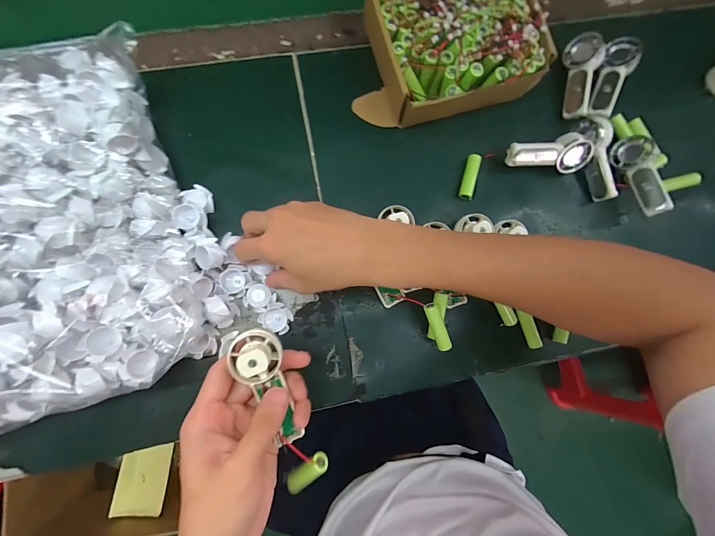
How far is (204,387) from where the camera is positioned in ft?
0.788

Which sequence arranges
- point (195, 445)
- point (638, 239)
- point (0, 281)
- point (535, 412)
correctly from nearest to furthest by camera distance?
point (195, 445) < point (0, 281) < point (638, 239) < point (535, 412)

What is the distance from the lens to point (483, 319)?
353 mm

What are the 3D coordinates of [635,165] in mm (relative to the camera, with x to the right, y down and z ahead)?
(311, -114, 362)

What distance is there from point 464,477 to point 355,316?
221 mm

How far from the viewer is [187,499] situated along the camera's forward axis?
0.207m

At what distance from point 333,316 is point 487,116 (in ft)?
1.019

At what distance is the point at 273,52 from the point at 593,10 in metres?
0.394

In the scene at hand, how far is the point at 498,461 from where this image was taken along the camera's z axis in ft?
1.378

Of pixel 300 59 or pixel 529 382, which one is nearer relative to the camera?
pixel 300 59

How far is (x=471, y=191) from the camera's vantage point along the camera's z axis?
36.1 cm

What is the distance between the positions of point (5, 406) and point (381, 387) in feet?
1.031

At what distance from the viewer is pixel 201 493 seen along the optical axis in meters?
0.204

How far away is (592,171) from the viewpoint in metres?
0.368

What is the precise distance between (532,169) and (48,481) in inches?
41.14

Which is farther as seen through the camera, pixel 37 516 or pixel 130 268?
pixel 37 516

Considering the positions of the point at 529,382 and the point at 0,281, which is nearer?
the point at 0,281

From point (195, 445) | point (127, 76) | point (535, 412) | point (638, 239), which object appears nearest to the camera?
point (195, 445)

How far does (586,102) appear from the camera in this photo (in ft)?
1.206

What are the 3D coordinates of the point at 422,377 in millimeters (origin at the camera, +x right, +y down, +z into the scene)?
(69, 118, 347)

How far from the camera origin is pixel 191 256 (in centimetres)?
30.9

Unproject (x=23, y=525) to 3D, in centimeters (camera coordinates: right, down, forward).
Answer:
(-63.7, 49.2, 61.5)

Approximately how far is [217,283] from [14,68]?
23.9 centimetres
